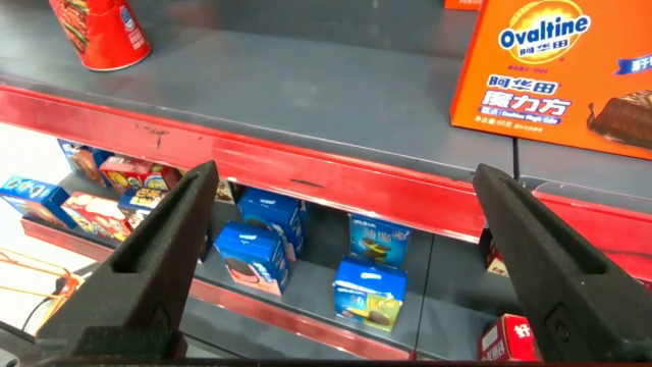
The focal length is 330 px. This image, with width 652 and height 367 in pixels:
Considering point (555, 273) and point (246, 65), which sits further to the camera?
point (246, 65)

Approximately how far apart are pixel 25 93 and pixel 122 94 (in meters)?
0.10

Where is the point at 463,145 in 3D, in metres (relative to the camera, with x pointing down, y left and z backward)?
(-0.025, -0.097, -0.232)

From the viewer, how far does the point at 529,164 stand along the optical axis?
0.21 metres

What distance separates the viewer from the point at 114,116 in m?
0.29

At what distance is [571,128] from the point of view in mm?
212

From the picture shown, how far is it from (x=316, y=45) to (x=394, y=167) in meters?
0.17

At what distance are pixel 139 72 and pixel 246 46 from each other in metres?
0.10

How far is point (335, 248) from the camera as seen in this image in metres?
0.63

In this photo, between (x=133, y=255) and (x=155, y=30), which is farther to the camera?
(x=155, y=30)

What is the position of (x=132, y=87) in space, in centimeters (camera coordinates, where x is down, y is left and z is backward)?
(-8.5, 17.2, -30.3)

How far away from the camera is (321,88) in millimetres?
285

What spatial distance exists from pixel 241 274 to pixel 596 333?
0.54m

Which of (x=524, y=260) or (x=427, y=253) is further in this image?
(x=427, y=253)

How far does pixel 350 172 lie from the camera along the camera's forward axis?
23.9 centimetres

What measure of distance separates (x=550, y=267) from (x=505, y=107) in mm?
166

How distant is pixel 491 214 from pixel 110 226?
694 mm

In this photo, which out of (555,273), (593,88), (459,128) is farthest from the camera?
(459,128)

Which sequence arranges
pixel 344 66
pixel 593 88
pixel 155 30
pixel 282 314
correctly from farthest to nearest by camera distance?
pixel 282 314 > pixel 155 30 > pixel 344 66 > pixel 593 88

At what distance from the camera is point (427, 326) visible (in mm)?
537

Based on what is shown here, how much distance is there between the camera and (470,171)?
21.8cm

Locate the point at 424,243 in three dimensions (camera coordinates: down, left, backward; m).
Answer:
(0.116, -0.189, -0.626)

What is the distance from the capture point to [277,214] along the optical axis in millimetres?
539
